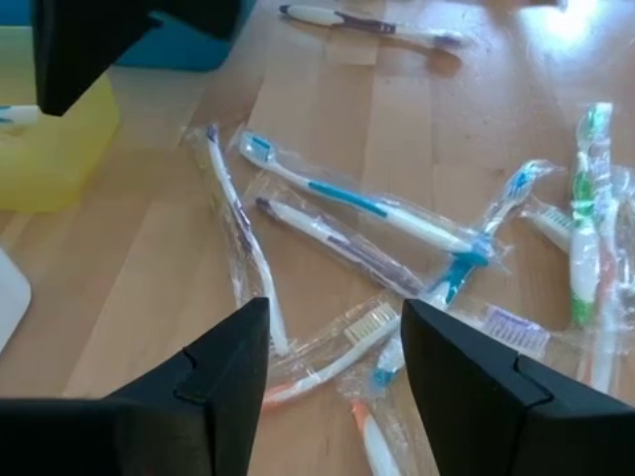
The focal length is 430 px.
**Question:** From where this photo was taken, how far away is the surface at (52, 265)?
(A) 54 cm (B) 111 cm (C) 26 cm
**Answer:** (C)

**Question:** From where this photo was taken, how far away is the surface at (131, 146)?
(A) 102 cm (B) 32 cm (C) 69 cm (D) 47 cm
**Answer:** (B)

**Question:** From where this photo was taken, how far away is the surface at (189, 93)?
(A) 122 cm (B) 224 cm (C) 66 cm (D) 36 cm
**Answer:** (D)

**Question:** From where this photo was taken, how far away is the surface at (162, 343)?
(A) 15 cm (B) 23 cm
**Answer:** (B)

